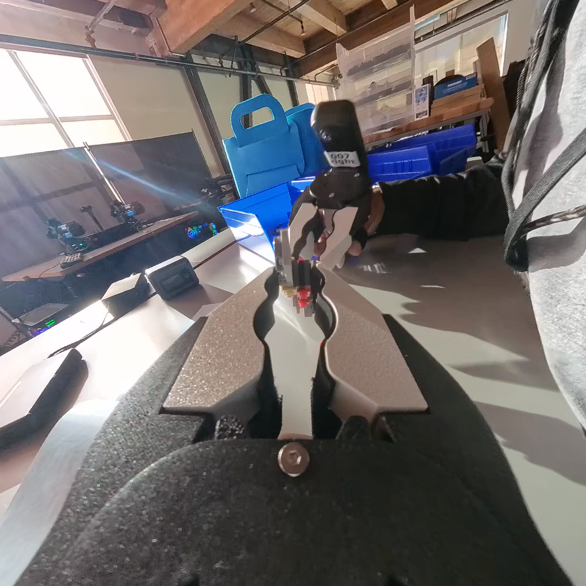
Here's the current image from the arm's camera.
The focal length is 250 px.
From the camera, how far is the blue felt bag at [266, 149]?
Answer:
Around 0.755 m.
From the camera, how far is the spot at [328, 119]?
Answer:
Around 0.247 m.
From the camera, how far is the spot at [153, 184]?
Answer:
Around 3.888 m.
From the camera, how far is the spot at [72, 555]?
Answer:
Around 0.039 m.
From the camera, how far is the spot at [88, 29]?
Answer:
Around 3.003 m.
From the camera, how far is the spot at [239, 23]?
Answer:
Around 4.493 m.
